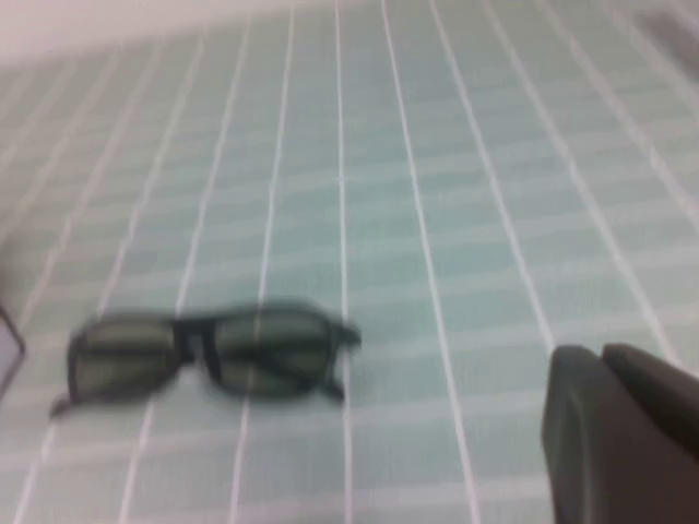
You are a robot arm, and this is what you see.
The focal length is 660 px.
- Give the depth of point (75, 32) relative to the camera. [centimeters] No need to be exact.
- 77 centimeters
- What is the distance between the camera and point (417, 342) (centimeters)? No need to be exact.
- 33 centimeters
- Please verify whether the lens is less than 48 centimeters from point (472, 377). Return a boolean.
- True
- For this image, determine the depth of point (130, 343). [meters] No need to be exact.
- 0.37 meters
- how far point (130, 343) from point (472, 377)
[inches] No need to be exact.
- 7 inches
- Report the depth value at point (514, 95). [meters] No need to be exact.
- 0.52 meters
